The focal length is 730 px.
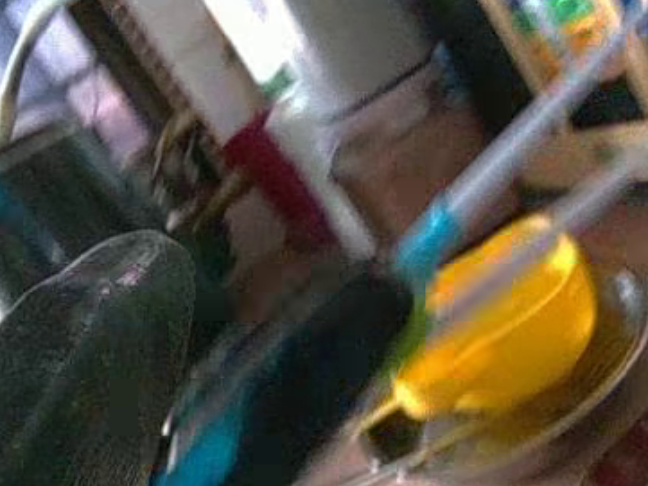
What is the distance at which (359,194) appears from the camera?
0.589m

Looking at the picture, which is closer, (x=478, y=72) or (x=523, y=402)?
(x=523, y=402)

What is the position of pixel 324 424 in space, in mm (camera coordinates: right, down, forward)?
(0, 39, 155)

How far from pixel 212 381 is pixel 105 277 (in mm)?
76

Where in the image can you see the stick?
[496,171]

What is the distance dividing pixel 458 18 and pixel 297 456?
432 mm

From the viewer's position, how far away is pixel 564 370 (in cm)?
33.2

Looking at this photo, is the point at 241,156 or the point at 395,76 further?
the point at 241,156

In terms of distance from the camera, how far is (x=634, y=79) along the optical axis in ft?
1.306

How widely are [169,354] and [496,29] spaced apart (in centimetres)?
44.3

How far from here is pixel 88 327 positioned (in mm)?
74

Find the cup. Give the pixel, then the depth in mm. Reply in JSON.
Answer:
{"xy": [514, 314], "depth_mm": 336}

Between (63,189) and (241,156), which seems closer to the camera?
(63,189)

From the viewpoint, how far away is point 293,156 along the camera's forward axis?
0.715 meters

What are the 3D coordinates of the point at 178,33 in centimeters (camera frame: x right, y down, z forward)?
(-20.3, -29.4, 102.2)

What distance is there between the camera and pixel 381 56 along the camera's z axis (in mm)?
569

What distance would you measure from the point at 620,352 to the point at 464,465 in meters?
0.087

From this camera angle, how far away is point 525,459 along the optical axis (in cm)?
30.5

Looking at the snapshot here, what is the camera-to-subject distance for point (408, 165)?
1.799 ft
